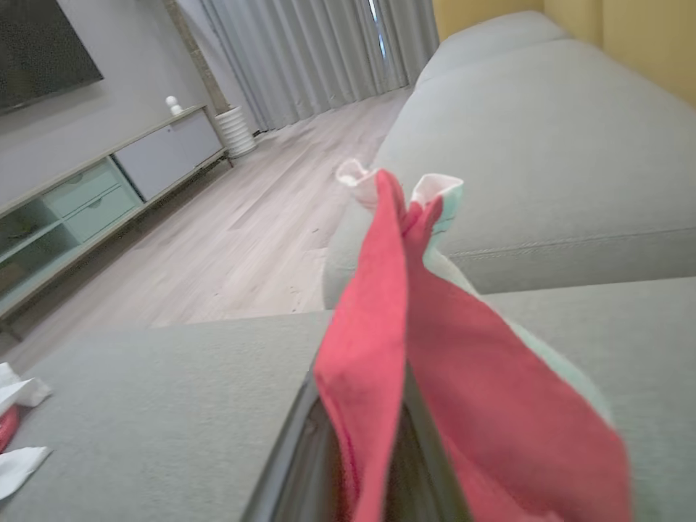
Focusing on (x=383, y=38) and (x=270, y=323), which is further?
(x=383, y=38)

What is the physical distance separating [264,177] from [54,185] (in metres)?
1.080

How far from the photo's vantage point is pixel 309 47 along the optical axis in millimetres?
3293

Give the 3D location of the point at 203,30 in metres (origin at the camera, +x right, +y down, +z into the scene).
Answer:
(-1.292, -2.055, 3.337)

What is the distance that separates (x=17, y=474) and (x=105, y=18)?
3.174 metres

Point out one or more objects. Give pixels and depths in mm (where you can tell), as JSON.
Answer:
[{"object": "low cabinet", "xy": [72, 210], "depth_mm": 1843}, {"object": "red cloth", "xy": [457, 376]}]

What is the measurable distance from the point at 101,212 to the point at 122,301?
2.340 feet

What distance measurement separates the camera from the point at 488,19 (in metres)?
2.110

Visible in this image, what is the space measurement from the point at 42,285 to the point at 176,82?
2.025 metres

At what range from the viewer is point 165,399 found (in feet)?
1.013

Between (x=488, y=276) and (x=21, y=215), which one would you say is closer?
(x=488, y=276)

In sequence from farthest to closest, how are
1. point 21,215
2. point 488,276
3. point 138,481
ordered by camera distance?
point 21,215 > point 488,276 > point 138,481

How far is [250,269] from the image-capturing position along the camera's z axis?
1363 mm

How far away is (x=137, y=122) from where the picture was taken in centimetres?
262.6

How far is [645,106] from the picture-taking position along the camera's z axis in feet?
1.686

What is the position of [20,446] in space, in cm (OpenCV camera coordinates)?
(-32.1, 18.1, 32.9)

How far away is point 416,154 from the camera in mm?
657

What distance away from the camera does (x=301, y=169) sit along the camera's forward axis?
2.214m
